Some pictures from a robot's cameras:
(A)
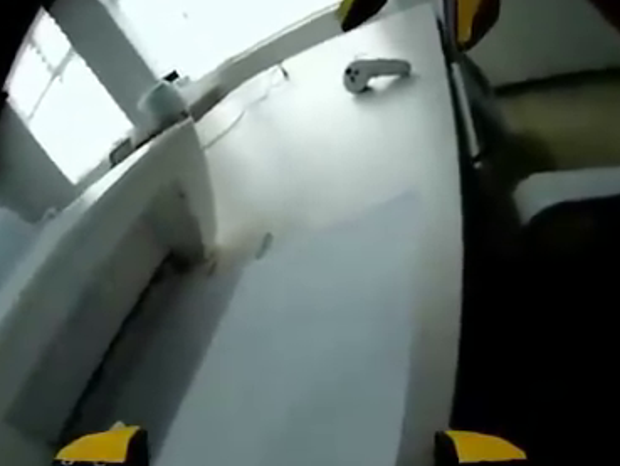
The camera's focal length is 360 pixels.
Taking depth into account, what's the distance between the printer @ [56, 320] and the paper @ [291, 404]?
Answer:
0.5 ft
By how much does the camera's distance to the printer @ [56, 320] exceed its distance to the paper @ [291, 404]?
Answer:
0.1 ft
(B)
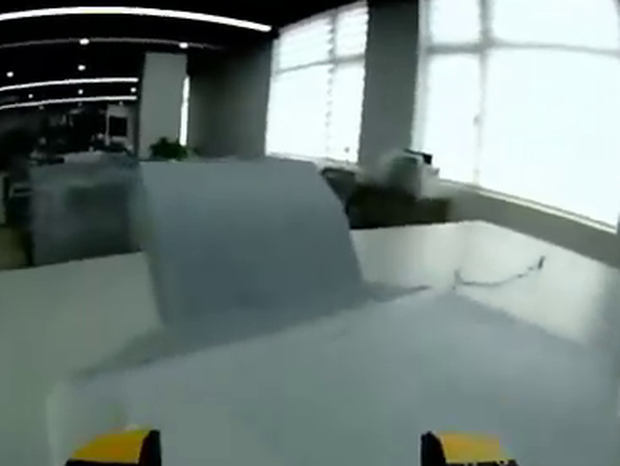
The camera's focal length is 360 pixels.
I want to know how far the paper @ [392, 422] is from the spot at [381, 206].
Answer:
8.0 ft
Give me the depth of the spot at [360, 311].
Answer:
1.0 ft
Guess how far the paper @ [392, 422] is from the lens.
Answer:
0.6 ft
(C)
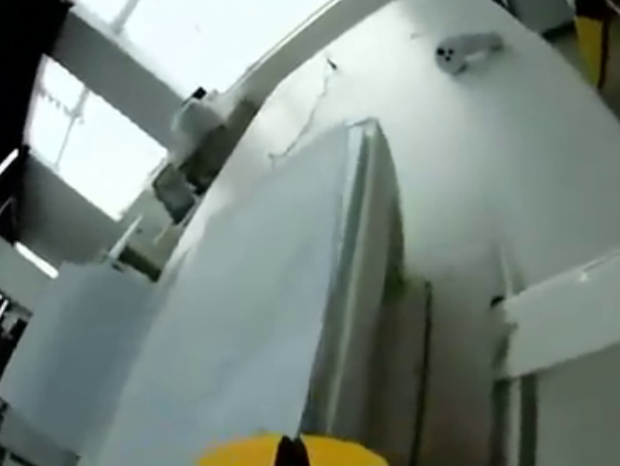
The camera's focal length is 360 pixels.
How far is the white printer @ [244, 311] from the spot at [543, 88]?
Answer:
1.5 ft
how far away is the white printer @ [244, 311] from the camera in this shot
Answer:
0.7 ft
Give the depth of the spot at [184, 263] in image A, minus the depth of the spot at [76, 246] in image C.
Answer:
-14.2 ft
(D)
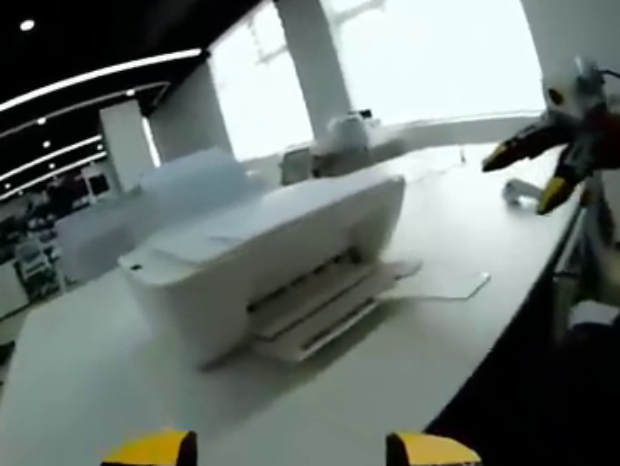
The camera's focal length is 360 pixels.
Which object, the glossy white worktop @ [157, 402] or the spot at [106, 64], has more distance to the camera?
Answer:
The spot at [106, 64]
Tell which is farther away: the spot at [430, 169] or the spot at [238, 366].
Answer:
The spot at [430, 169]
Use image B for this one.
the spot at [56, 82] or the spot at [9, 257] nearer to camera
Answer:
The spot at [9, 257]
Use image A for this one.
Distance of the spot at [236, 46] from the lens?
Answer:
7.7 ft
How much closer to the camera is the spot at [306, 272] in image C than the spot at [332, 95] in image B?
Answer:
11.2 ft
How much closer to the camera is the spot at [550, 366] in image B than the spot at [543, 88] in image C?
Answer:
0.4 ft
